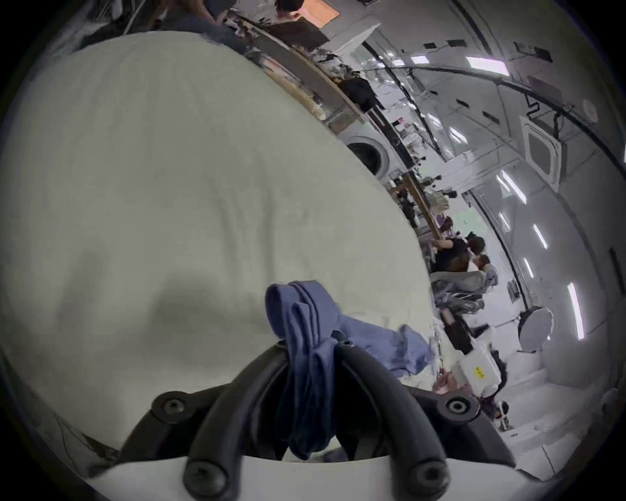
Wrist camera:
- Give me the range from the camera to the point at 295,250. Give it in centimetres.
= 28.4
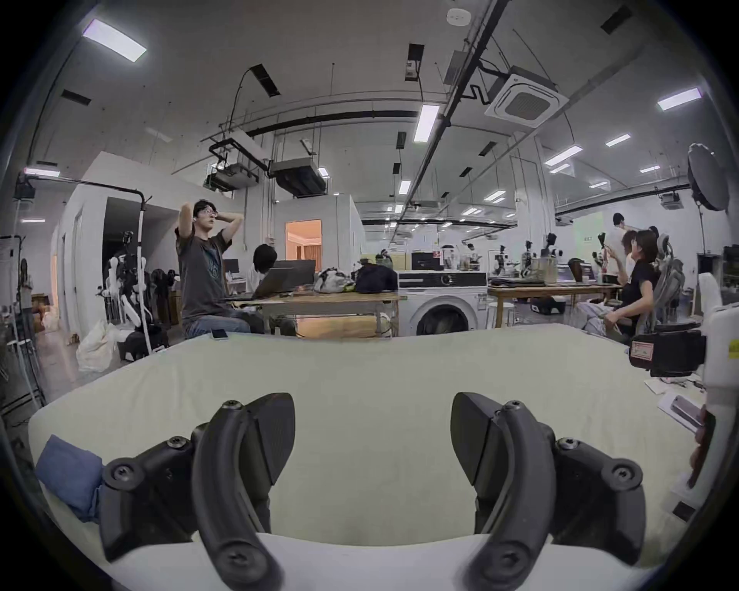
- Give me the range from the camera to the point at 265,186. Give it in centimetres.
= 531.1
